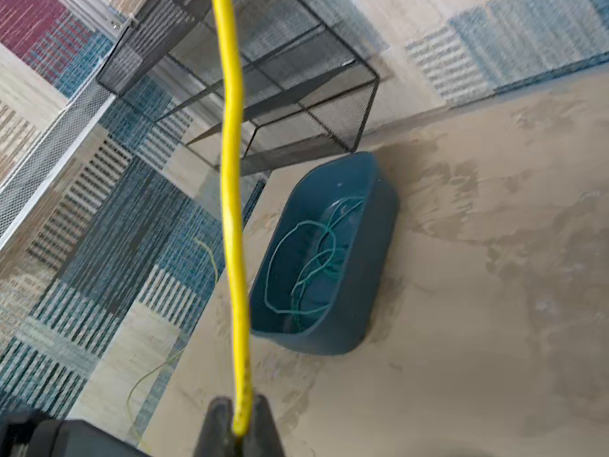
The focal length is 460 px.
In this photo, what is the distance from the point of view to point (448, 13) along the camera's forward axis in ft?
1.802

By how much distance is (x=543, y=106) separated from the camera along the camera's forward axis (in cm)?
52.7

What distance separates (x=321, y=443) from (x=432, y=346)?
14.7 cm

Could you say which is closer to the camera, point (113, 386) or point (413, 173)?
point (413, 173)

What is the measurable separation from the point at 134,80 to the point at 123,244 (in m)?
0.304

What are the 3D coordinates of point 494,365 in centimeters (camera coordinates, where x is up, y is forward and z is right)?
(-10.1, 42.1, 15.1)

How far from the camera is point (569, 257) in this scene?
423mm

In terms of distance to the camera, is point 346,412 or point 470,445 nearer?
point 470,445

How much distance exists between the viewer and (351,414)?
49.5 cm

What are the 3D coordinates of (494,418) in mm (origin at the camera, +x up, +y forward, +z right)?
(-133, 400, 142)

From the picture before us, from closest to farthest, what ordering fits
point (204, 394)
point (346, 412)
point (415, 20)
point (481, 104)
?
point (346, 412) < point (415, 20) < point (481, 104) < point (204, 394)

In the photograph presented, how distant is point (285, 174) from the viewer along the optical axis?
888 millimetres

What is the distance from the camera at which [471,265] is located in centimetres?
48.7

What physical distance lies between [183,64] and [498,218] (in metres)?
0.586

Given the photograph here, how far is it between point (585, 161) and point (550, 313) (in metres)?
0.145

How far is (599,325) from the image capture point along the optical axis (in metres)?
0.383

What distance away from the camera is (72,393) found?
760 mm
